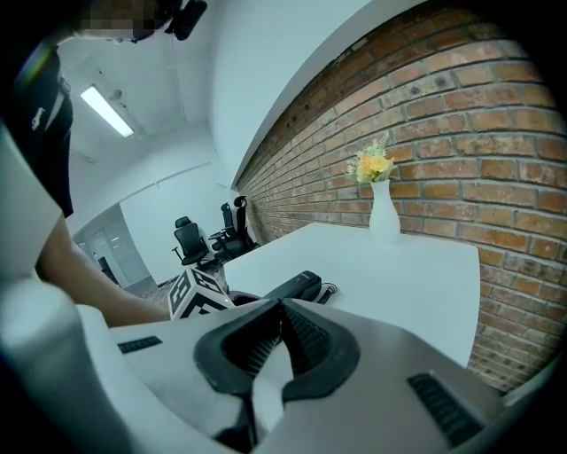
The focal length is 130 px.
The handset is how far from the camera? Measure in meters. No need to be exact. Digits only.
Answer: 0.27
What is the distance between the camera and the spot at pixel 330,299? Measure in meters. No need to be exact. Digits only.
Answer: 0.28
